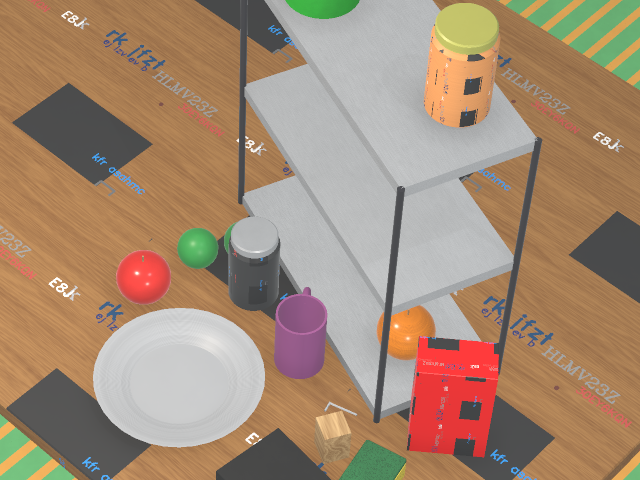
1. What's the length of the vector from the box near <452, 396> to the mug near <300, 335>?
0.22 metres.
2. What's the length of the vector from the surface at <295, 35> to the jar near <462, 65>?
0.26 metres.
3. What's the length of the vector from the surface at <170, 330> to the surface at <455, 59>?
0.66 metres.
4. What's the length of the vector from the surface at <40, 437> to the surface at <510, 58>?
0.97 metres.
5. What's the length of the vector from the surface at <431, 307> to the surface at <331, 311>?
0.14 metres.
6. If I'm looking through this camera, how far away is the surface at <331, 311>?
2.76 metres.
